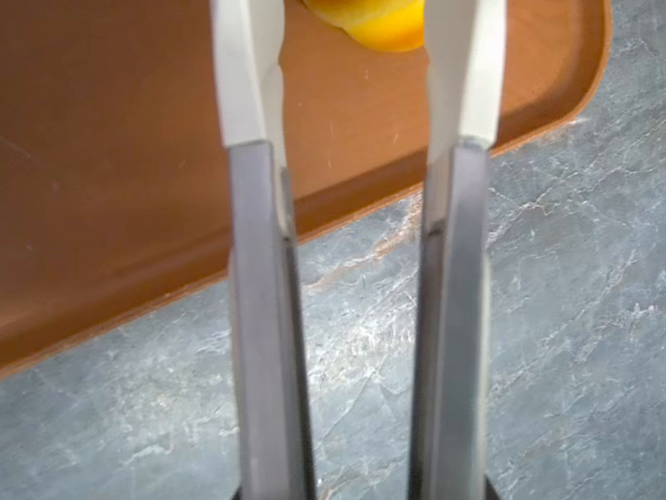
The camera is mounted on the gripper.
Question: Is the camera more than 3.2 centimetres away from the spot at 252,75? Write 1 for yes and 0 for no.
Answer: 1

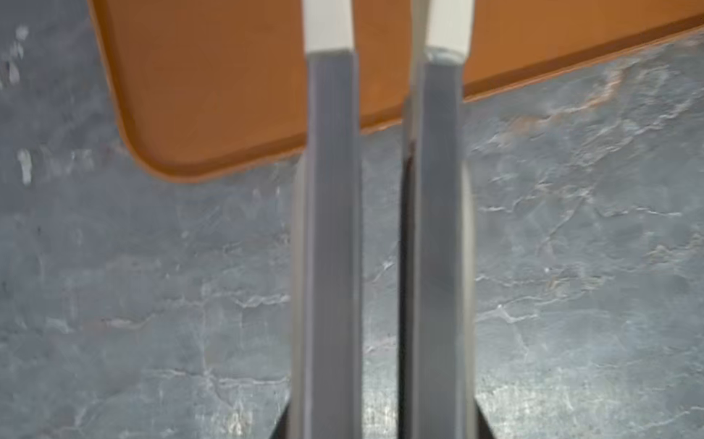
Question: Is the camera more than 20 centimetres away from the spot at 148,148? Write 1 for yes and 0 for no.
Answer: 1

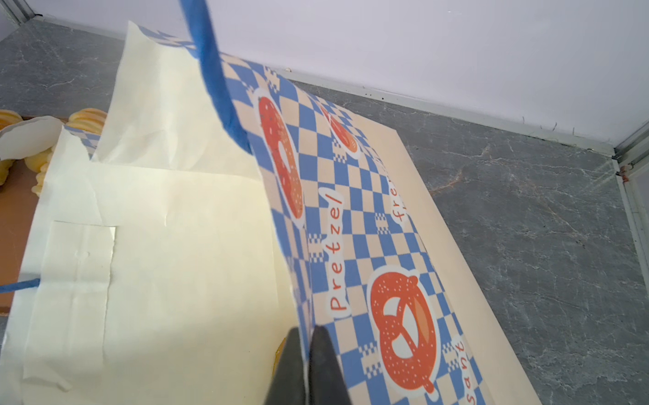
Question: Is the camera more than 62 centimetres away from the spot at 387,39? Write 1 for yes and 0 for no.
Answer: 0

